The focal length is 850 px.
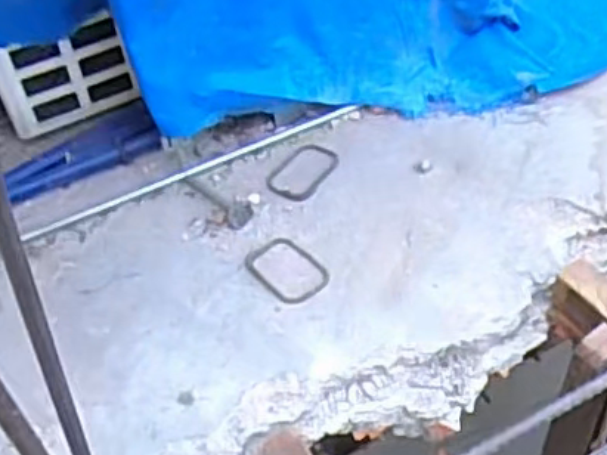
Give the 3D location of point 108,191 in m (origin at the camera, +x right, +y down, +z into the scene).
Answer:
(-0.330, -0.061, 1.467)

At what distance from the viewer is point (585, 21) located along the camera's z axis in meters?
1.664

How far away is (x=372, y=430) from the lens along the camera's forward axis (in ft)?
3.829

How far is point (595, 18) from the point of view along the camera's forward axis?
1.668m

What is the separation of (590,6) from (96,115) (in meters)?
0.986

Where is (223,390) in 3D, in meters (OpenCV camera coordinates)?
(-0.109, 0.225, 1.174)

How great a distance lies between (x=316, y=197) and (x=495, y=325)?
369 mm

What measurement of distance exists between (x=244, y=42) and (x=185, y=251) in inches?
13.65

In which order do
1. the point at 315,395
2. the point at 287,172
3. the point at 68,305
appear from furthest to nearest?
the point at 287,172
the point at 68,305
the point at 315,395

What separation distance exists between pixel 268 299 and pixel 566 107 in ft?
2.128

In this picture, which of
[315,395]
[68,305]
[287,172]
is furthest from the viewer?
[287,172]

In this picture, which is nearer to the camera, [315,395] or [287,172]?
[315,395]

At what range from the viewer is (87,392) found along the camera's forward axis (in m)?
1.173

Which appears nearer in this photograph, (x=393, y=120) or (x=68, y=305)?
(x=68, y=305)

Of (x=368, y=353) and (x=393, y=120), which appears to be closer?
(x=368, y=353)

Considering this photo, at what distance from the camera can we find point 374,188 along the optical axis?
139.5 cm

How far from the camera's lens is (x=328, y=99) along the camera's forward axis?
59.26 inches

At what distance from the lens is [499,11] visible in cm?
151.8

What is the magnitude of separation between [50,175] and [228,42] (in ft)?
1.305

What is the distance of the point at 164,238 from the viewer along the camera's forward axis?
136.5 centimetres

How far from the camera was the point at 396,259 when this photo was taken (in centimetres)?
129.0

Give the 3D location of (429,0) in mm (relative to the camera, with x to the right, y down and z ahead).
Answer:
(219, -394, 1483)

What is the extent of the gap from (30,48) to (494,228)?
810 millimetres
